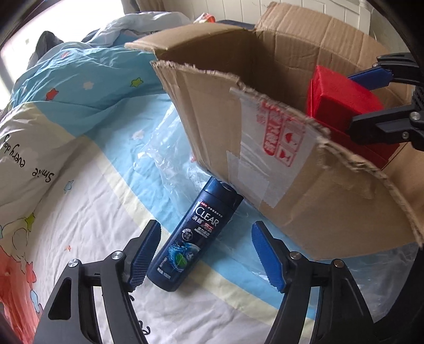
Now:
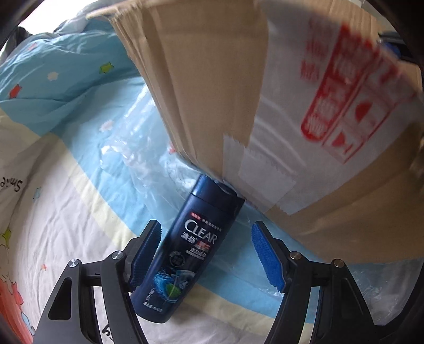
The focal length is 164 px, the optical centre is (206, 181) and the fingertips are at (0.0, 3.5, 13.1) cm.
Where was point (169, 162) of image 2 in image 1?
[190, 169]
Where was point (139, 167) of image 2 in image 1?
[168, 170]
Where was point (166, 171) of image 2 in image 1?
[187, 174]
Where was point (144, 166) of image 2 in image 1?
[171, 169]
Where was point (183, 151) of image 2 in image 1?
[201, 160]
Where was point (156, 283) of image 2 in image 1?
[169, 252]
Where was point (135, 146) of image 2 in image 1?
[164, 154]
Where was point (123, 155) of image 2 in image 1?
[156, 160]
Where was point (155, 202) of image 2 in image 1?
[178, 197]
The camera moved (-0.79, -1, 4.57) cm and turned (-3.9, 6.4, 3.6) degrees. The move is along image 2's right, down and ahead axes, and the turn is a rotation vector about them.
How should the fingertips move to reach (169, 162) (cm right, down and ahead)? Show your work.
Same point in image 1: (190, 169)
Lens distortion: small
Without the rotation = (190, 169) rotated by (3.9, -6.4, -3.6) degrees = (170, 159)
Disparity in y = 159 − 162 = -3 px, too small to triangulate
Estimated depth ≈ 16.4 cm
Right of the camera = (x − centre x) × depth / focal length = (169 − 206) × 16.4 / 164 = -3.7 cm
Down from the camera = (y − centre y) × depth / focal length = (162 − 181) × 16.4 / 164 = -1.9 cm
Offset = (right, down, depth) − fingertips = (-3.7, -1.9, 16.4) − (0.0, 3.5, 13.1) = (-3.7, -5.4, 3.3) cm
If I closed now, would that point be between the fingertips? no
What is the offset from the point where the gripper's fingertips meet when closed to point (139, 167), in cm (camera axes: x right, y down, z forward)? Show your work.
Same point in image 1: (168, 170)
Lens distortion: small
Without the rotation = (168, 170) rotated by (3.9, -6.4, -3.6) degrees = (147, 161)
Disparity in x = 147 − 139 = 8 px, too small to triangulate
Estimated depth ≈ 13.6 cm
Right of the camera ≈ -5.9 cm
Down from the camera ≈ -1.2 cm
Offset = (right, down, depth) − fingertips = (-5.9, -1.2, 13.6) − (0.0, 3.5, 13.1) = (-5.9, -4.7, 0.5) cm
If I closed now, would that point be between the fingertips? no
